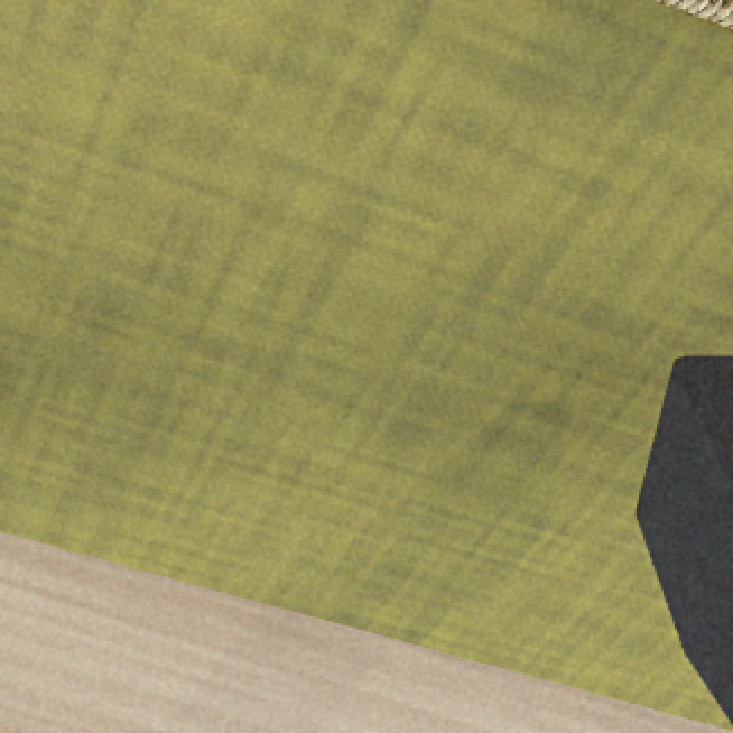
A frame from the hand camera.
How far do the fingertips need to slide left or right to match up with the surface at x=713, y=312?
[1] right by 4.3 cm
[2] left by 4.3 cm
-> 1
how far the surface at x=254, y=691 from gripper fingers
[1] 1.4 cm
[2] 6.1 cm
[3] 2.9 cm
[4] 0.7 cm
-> 2
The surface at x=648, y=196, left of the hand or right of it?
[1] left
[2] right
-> 2
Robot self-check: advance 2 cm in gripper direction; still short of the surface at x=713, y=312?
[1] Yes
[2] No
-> 2
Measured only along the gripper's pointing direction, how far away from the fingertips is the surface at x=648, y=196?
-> 1.0 cm
